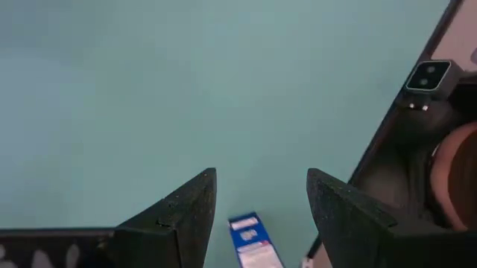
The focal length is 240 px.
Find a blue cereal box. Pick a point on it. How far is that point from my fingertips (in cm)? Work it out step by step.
Where the fingertips would meet: pixel (262, 178), depth ≈ 11.0 cm
Blue cereal box: pixel (257, 255), depth ≈ 25.8 cm
Ahead = object depth - fingertip depth = 25.8 - 11.0 = 14.8 cm
Right of the fingertips ≈ 0.8 cm
Down from the fingertips ≈ 10.9 cm
Total distance = √(ahead² + right² + down²) = √(14.8² + 0.8² + 10.9²) = 18.4 cm
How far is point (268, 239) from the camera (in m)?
0.281
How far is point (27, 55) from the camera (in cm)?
24.2
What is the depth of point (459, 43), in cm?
37.0
